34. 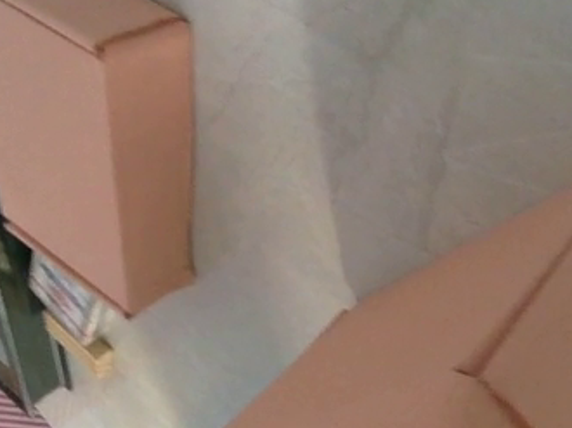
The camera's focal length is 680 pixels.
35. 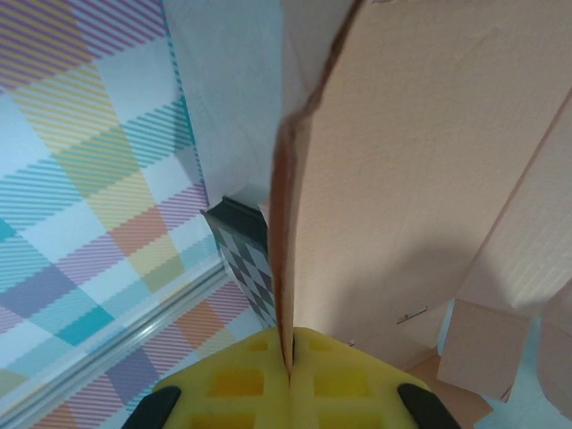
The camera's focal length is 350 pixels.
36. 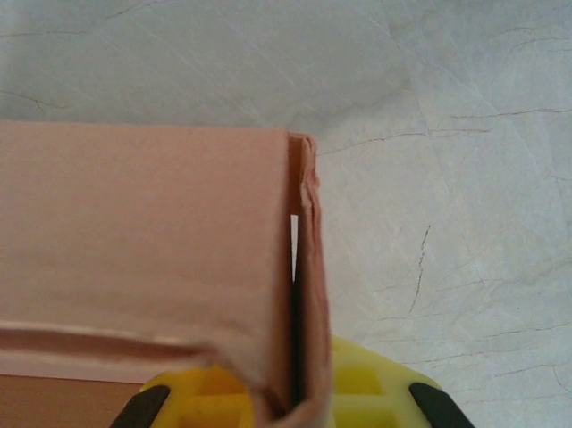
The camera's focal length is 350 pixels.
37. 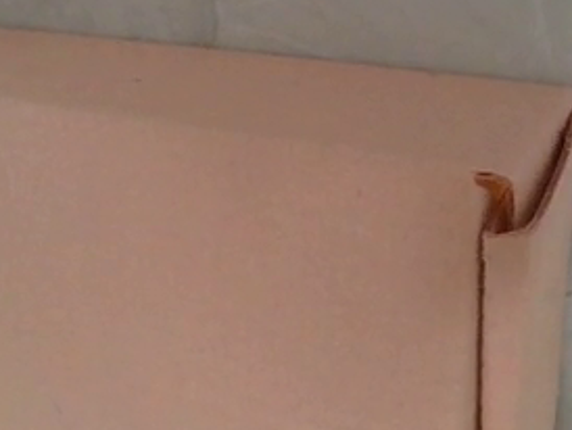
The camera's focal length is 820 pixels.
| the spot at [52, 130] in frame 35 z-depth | 16 inches |
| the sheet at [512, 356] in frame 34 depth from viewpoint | 5 inches |
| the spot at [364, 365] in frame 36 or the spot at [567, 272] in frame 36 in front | the spot at [364, 365] in frame 36 |
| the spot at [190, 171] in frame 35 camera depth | 23 inches |
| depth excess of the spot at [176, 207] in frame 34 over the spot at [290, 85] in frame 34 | 3 inches |
